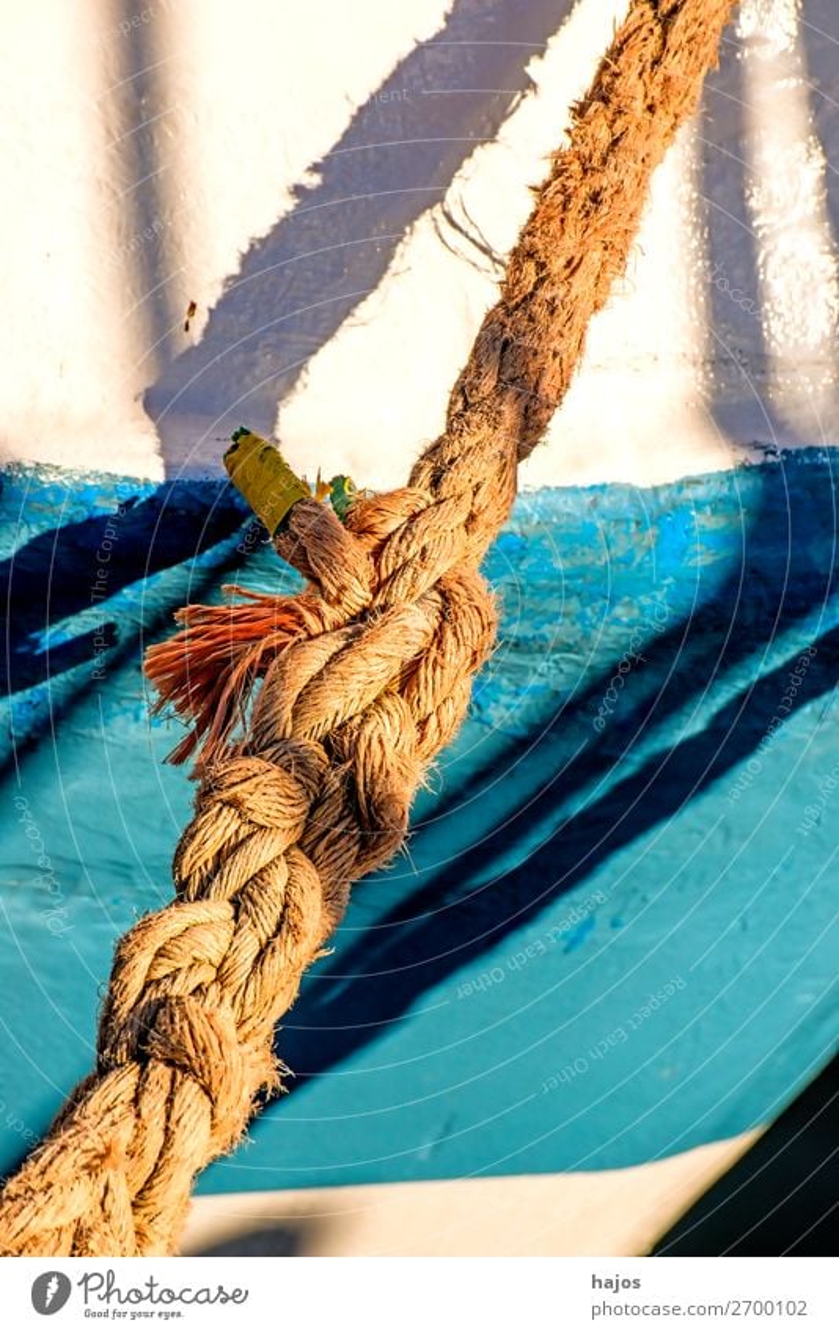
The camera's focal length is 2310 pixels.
Of the green plastic tape seen at column 263, row 478 and pixel column 156, row 1040, the camera is farther from the green plastic tape seen at column 263, row 478.
The 3D distance between pixel column 123, row 1072 and the green plastic tape seen at column 263, row 478 comes to 308 mm.
Between pixel column 346, row 582 and pixel column 80, row 1146, the greater distance from the camera belongs to pixel column 346, row 582.
The 3D distance between pixel column 156, row 1040 and pixel column 346, row 582 comes to 241 mm.
Pixel column 123, row 1072 lies at roughly 869 mm from the camera.
